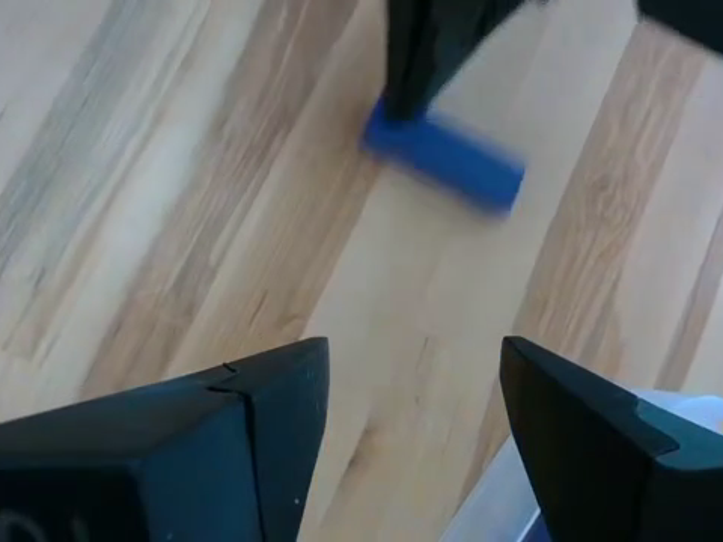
The camera is separated from the blue bar @ column 443, row 155 by 23 cm.
In the real scene, the blue bar @ column 443, row 155 and pixel column 549, row 383 are separated by 17 cm, point to point.
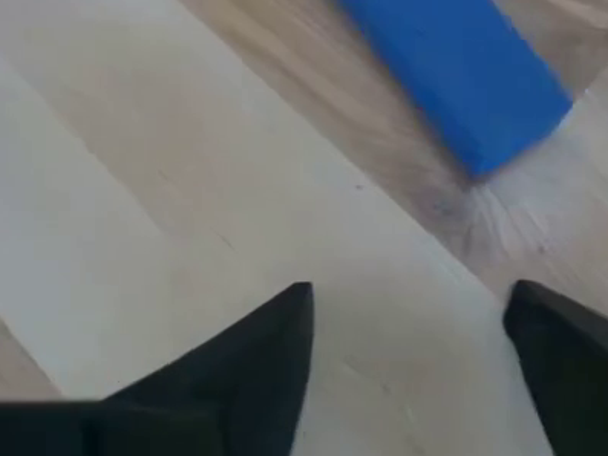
The camera is separated from the dark blue block @ column 432, row 40 by 10 cm.
In the real scene, the dark blue block @ column 432, row 40 and pixel column 541, row 118 are separated by 3 cm, point to point.
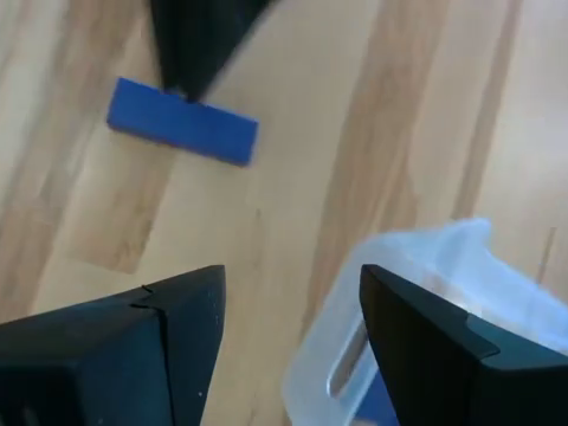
The camera is separated from pixel column 246, row 169 by 22 cm.
In the real scene, pixel column 246, row 169 and the dark blue block @ column 184, row 118 are separated by 4 cm, point to point.
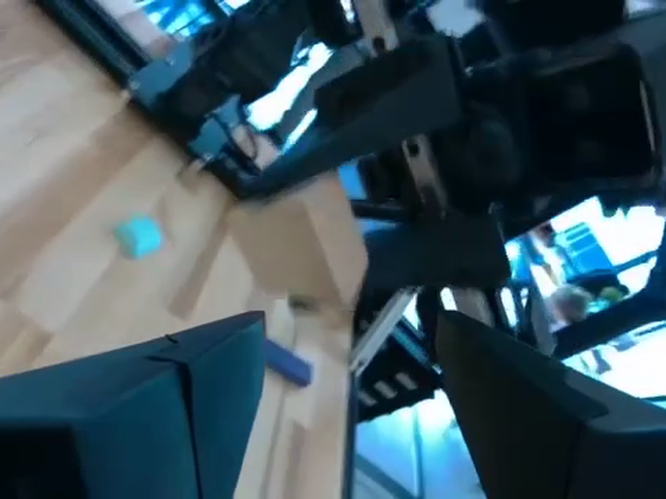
The camera is separated from pixel column 292, row 323 by 54 cm.
In the real scene, pixel column 396, row 185 and the cube @ column 139, row 236 are separated by 29 cm, point to point.
